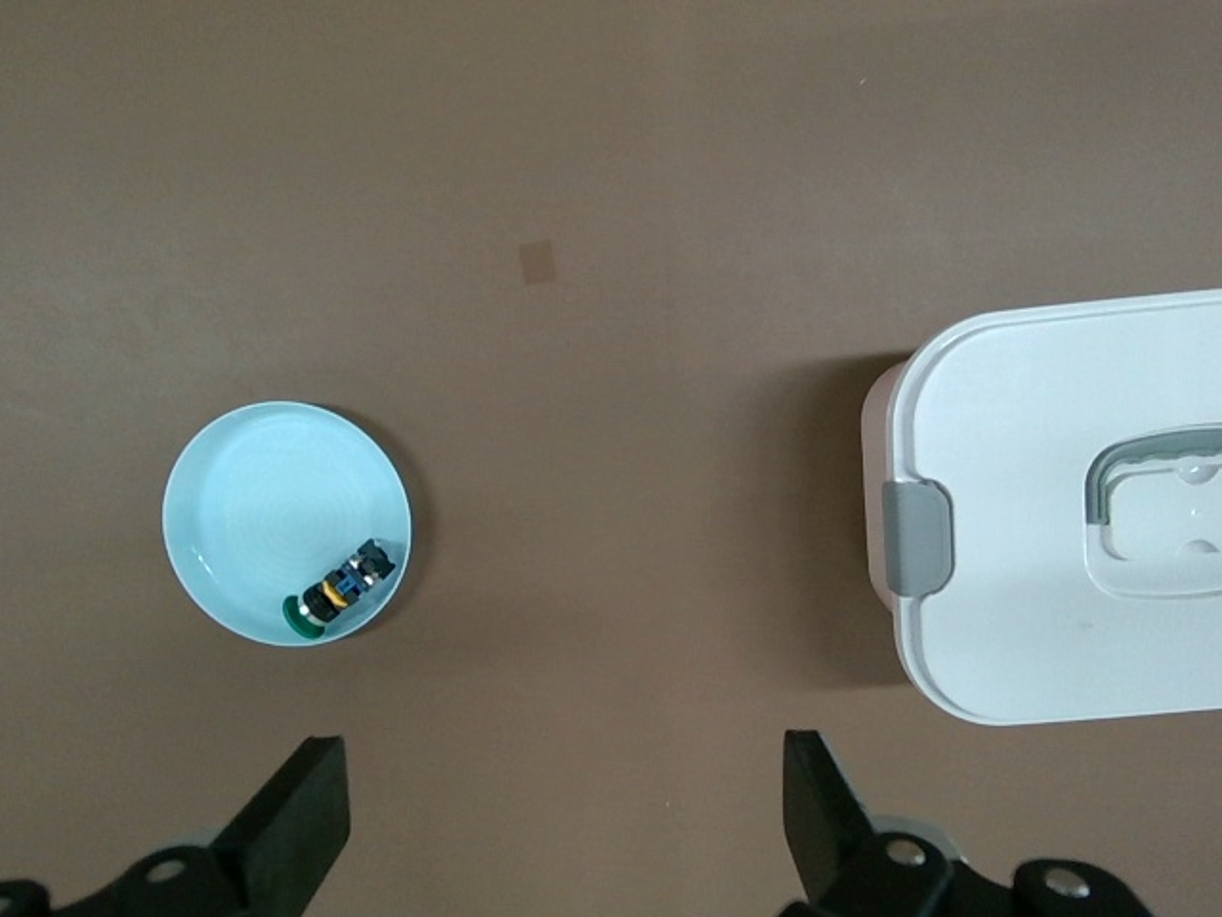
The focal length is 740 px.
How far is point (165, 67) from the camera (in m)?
0.523
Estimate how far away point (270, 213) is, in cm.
53.5
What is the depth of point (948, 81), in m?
0.524
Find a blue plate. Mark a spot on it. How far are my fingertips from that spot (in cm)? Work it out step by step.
Where the fingertips would meet: at (570, 746), depth ≈ 16.4 cm
Blue plate: at (277, 488), depth ≈ 55.9 cm
Ahead = object depth - fingertip depth = 55.9 - 16.4 = 39.5 cm
Right of the fingertips ≈ -24.7 cm
Down from the fingertips ≈ -4.6 cm
Total distance = √(ahead² + right² + down²) = √(39.5² + (-24.7)² + (-4.6)²) = 46.8 cm
